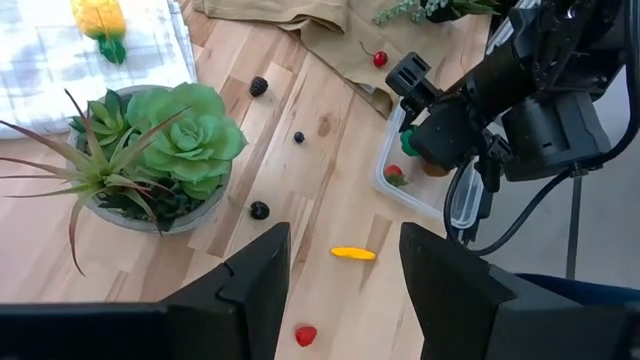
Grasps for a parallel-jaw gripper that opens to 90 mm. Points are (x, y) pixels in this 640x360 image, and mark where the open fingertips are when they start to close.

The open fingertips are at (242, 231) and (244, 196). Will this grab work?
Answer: No

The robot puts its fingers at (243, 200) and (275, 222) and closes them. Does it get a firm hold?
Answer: No

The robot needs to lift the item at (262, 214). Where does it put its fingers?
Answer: [[249, 233], [266, 190]]

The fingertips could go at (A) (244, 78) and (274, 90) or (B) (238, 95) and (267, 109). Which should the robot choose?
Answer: A

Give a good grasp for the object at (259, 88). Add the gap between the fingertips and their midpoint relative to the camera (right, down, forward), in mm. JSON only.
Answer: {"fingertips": [[243, 83], [272, 95]], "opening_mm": 42, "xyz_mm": [-89, -130, 450]}

